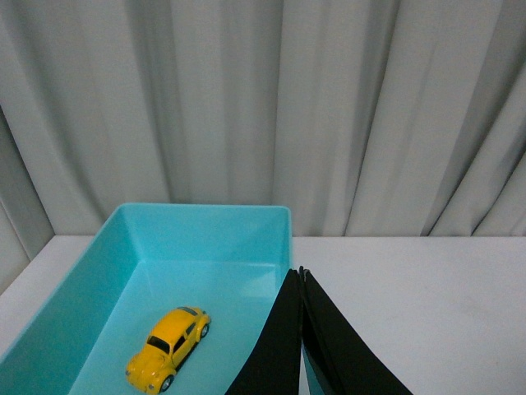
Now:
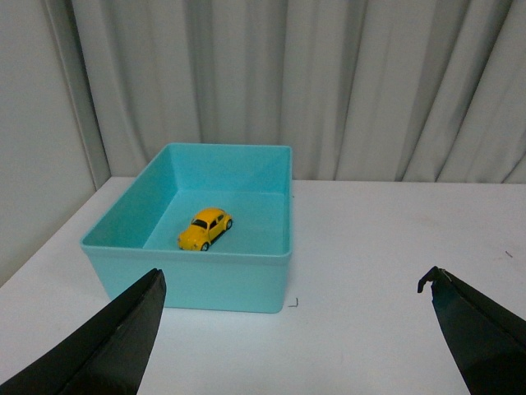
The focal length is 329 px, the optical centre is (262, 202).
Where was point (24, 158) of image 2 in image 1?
out of view
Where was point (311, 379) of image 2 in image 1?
out of view
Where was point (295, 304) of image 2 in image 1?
hidden
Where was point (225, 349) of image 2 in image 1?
out of view
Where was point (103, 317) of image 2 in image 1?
on the gripper
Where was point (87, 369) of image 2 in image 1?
on the gripper
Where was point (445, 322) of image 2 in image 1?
on the gripper
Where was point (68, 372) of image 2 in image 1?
on the gripper
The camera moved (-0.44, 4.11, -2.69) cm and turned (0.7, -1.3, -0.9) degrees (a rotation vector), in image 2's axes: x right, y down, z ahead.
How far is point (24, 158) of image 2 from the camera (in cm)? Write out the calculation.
Match in image 1: out of view, so can't triangulate
Estimated depth ~ 48.2 cm
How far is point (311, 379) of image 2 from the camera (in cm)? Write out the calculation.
Match in image 1: out of view, so can't triangulate
Estimated depth ~ 33.9 cm
